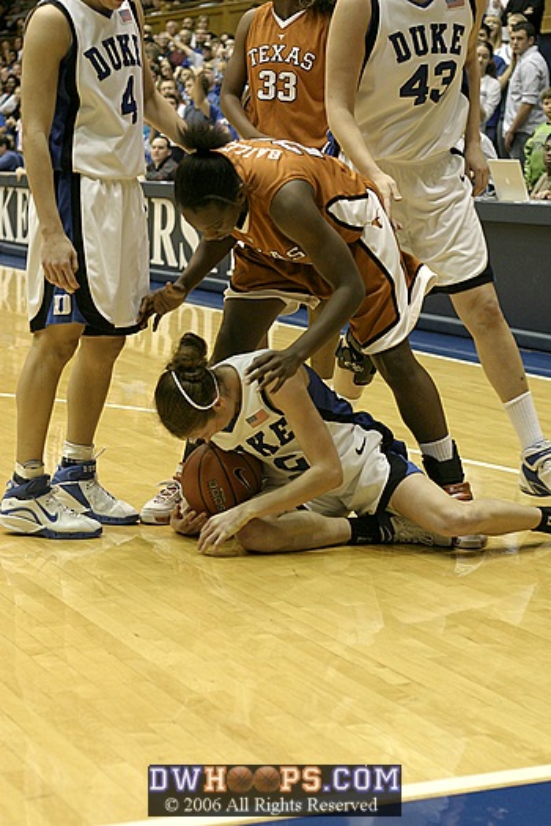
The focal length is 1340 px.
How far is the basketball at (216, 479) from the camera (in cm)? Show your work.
Opposite edges: (180, 479), (263, 479)
Physical size: about 25.0 cm
Size in the image = 263 - 180 = 83 px
Depth = focal length * physical size / size in the image = 1340 * 25.0 / 83 = 403.6 cm
